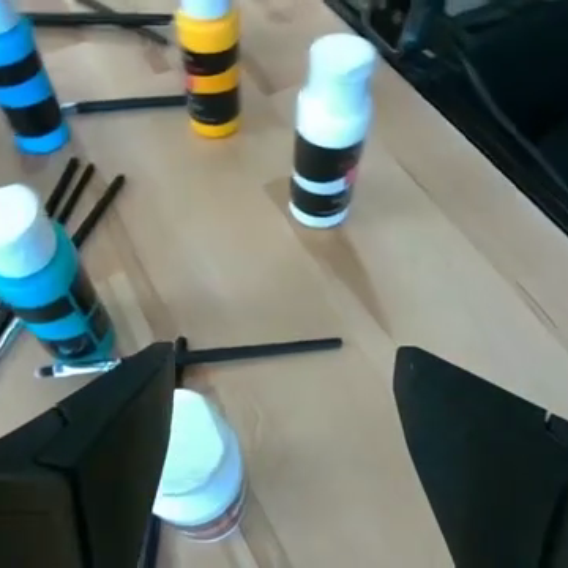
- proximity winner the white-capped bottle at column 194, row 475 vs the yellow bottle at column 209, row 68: The white-capped bottle
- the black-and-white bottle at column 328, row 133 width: 3 centimetres
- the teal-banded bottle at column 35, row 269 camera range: 18 centimetres
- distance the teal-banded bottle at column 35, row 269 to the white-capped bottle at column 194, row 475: 10 centimetres
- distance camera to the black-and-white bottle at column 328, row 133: 23 centimetres
